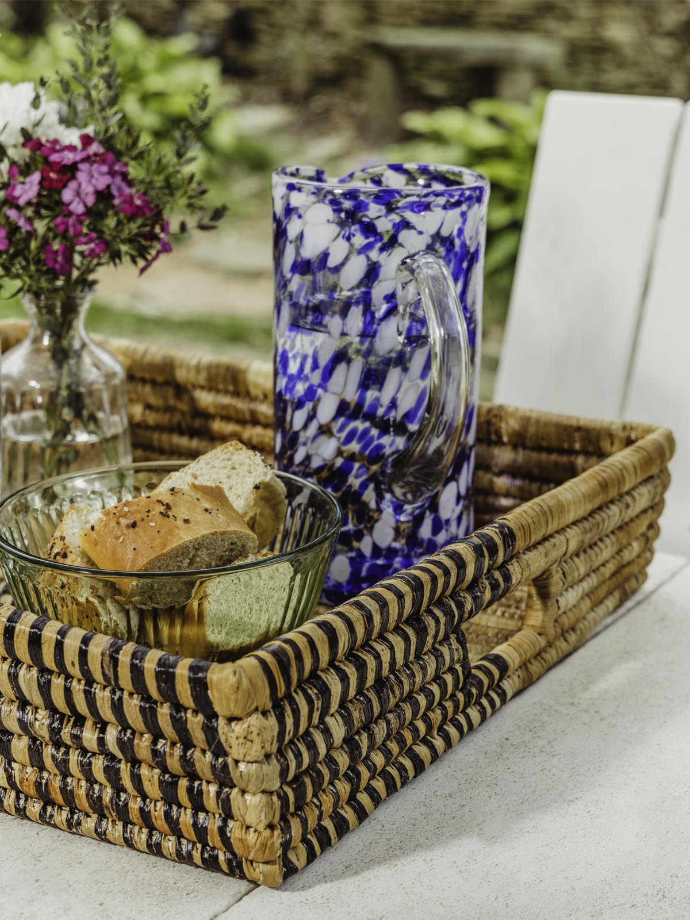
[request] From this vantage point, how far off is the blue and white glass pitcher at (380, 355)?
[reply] approx. 97.5 centimetres
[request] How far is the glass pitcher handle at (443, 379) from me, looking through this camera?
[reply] approx. 93.9 centimetres
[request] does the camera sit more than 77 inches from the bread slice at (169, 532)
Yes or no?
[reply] no
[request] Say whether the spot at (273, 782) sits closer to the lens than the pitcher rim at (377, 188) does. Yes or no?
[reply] yes
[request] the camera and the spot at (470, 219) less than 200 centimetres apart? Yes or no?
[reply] yes
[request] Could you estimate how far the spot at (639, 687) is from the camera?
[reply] approx. 98.3 centimetres
